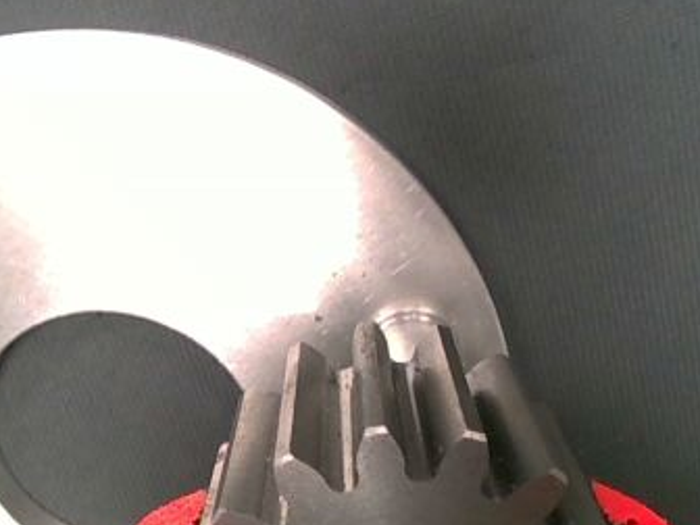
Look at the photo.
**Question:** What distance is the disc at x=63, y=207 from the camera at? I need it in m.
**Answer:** 0.118 metres.

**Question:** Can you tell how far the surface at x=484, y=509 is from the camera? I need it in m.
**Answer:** 0.071 metres.

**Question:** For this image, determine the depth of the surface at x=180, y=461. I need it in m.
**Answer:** 0.136 metres.

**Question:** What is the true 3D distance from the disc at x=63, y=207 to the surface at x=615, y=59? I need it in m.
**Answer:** 0.083 metres.

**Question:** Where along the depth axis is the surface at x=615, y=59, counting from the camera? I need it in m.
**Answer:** 0.119 metres.

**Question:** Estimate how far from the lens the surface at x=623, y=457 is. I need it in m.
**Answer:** 0.136 metres.

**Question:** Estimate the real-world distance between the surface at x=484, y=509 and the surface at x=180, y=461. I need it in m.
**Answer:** 0.078 metres.

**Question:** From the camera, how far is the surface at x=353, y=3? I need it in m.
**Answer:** 0.117 metres.

